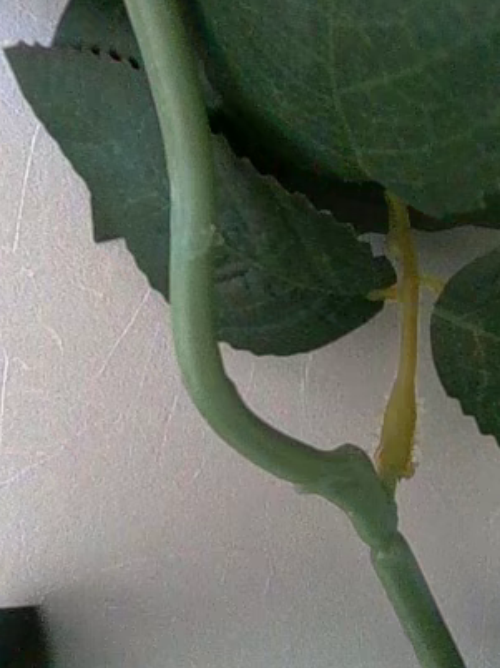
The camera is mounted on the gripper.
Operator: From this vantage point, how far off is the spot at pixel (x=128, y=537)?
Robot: That's 10.4 centimeters.
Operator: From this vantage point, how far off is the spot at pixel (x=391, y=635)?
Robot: That's 10.9 centimeters.
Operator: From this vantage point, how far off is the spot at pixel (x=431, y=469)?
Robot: That's 10.4 centimeters.
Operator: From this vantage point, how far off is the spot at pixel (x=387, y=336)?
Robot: That's 10.0 centimeters.
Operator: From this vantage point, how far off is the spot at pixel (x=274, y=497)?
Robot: That's 10.4 centimeters.
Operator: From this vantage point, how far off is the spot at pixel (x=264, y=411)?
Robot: That's 10.1 centimeters.
